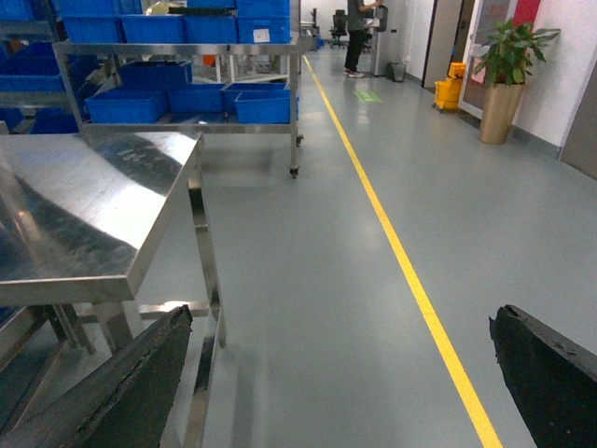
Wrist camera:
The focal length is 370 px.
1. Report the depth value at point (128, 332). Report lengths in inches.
19.6 in.
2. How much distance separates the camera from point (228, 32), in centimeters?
It's roughly 241.1 cm from the lens.
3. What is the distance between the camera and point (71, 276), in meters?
0.453 m.
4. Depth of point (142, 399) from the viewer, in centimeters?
That's 7.5 cm.
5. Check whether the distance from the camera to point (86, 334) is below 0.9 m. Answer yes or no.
No.
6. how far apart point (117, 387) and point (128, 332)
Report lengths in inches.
Just about 19.1 in.
